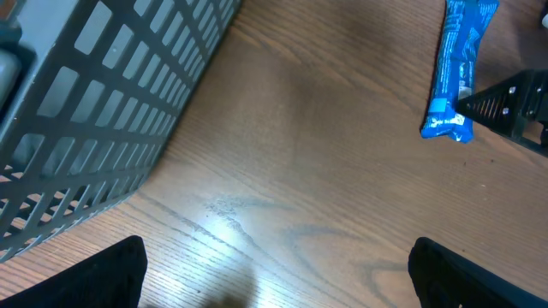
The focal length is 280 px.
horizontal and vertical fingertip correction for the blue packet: right by 0.248 m, then up by 0.079 m
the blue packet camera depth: 0.355 m
